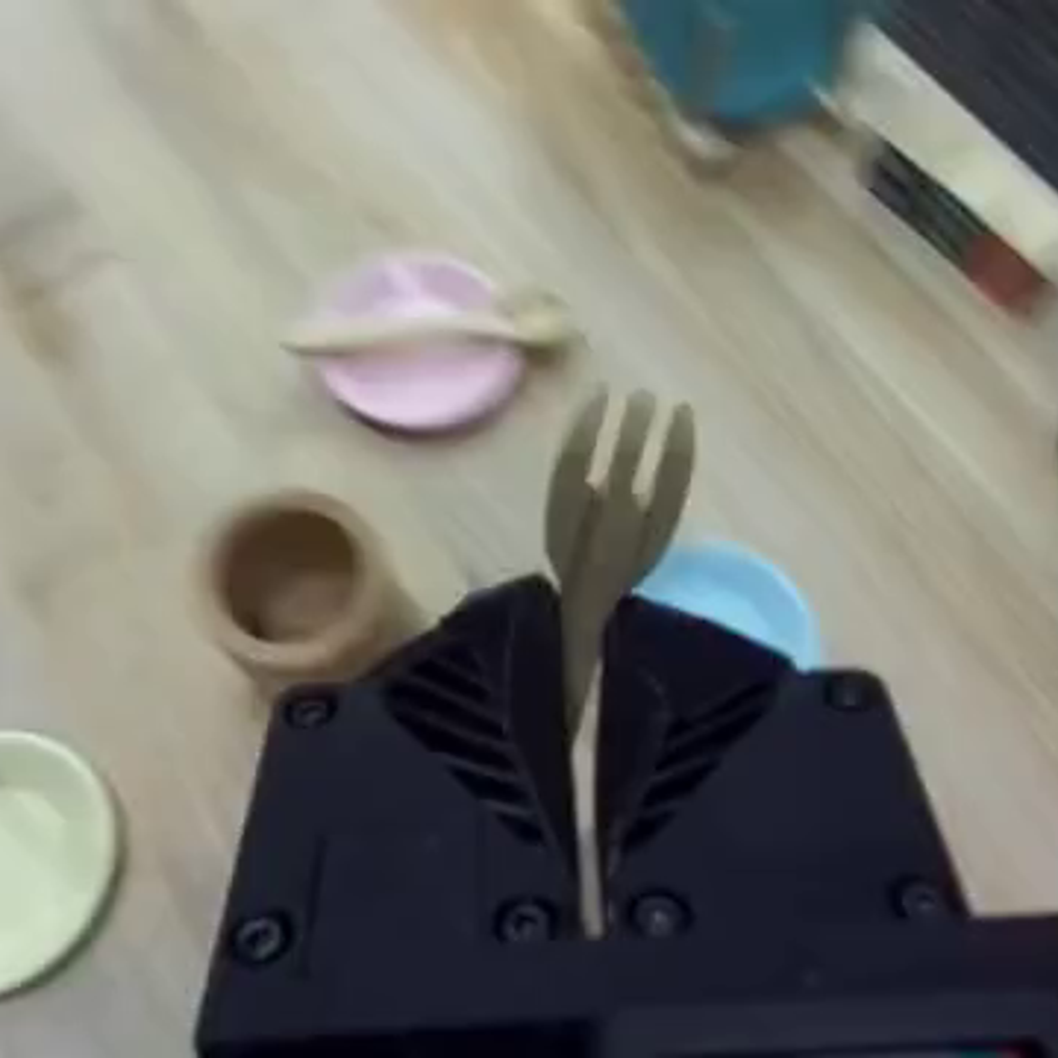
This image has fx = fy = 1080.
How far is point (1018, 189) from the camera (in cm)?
43.8
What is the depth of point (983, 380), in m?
0.435
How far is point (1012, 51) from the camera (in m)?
1.732
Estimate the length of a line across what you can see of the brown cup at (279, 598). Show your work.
Physical span ≈ 5.3 cm
Edges: (213, 628), (380, 554)
Apparent span = √((380 - 213)² + (628 - 554)²) = 183 px
